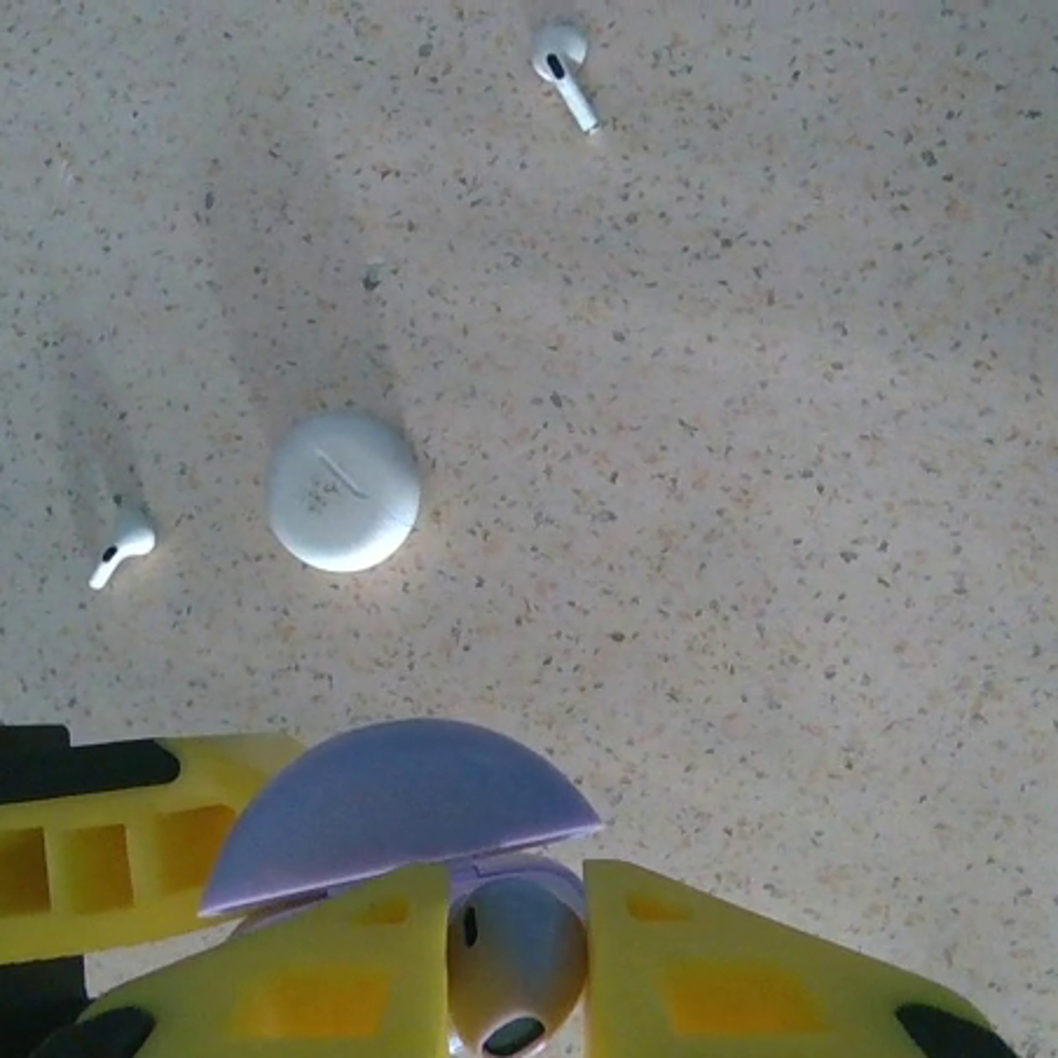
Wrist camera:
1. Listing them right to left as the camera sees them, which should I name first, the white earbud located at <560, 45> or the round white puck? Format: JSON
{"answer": "the white earbud"}
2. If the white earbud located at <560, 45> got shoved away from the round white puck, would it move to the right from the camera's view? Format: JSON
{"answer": "yes"}
